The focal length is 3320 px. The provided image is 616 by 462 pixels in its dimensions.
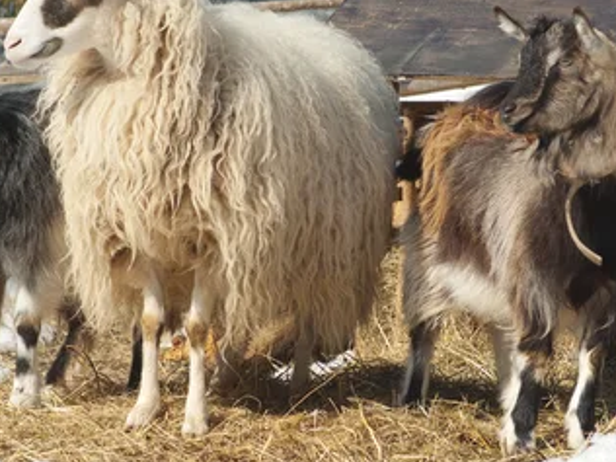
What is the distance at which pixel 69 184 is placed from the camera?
45.5 ft

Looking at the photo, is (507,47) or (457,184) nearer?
(457,184)

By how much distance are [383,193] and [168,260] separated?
1408 mm

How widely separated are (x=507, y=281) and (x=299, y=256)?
1483 mm

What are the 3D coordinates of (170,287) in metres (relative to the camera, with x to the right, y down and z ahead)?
(-0.60, 0.25, 14.48)

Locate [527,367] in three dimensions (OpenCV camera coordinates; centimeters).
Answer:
(85, 53, 1289)

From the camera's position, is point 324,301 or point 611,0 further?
point 611,0

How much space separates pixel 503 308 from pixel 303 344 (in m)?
1.92

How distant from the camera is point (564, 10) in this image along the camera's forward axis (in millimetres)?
17323

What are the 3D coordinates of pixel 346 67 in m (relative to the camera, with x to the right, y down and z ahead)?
(0.17, -0.75, 15.17)

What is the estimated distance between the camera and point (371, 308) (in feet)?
50.2

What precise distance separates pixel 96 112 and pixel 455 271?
1.62 metres

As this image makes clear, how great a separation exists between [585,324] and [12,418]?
2631 millimetres

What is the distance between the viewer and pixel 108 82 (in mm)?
13800

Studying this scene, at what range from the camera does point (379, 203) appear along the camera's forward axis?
1493 centimetres

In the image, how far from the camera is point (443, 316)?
14.2 m

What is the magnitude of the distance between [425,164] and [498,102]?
445 millimetres

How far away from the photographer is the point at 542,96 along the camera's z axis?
12276 millimetres

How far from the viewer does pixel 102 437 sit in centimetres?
1318

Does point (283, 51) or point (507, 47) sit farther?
point (507, 47)

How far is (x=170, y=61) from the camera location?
13.6 m
